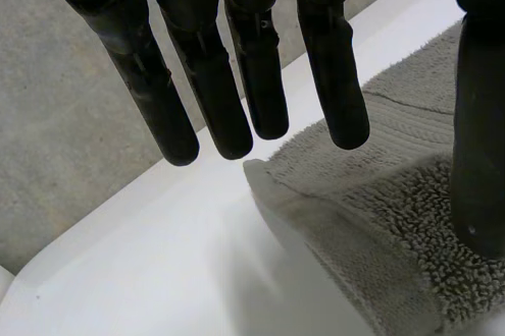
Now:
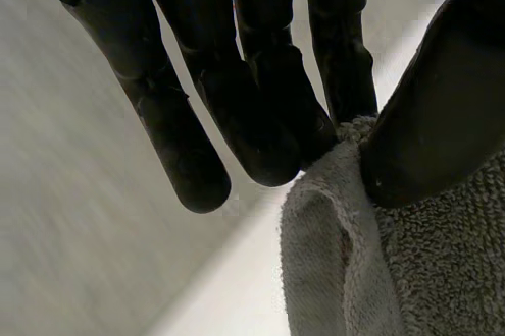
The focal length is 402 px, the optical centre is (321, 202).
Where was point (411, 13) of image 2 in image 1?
out of view
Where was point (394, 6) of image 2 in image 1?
out of view
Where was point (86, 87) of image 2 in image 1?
out of view
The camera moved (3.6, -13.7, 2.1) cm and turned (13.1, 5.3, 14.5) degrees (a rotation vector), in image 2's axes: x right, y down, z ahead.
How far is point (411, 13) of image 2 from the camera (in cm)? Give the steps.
Match in image 1: out of view, so can't triangulate
Depth by eye ≈ 84.5 cm
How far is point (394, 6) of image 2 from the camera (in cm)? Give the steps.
Match in image 1: out of view, so can't triangulate
Depth by eye ≈ 81.8 cm
